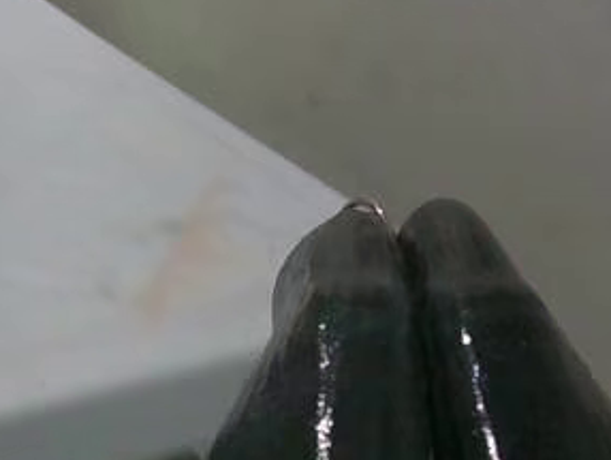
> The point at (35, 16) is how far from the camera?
roughly 83.7 centimeters
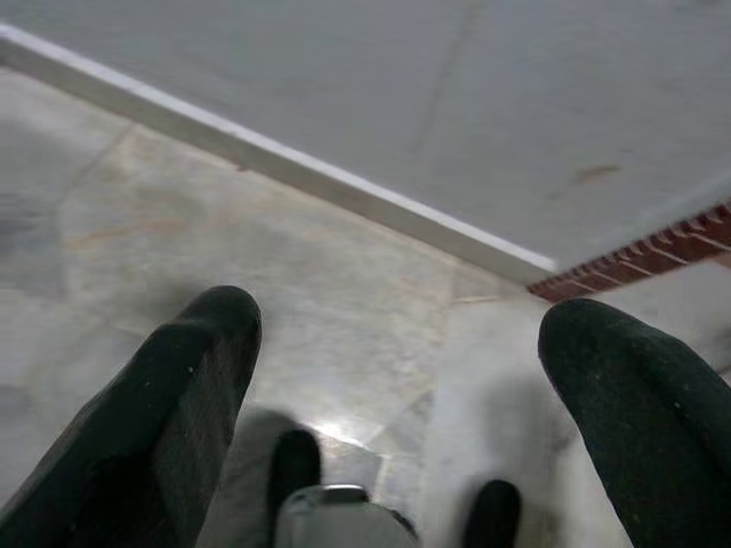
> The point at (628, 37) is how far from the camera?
roughly 32.6 centimeters
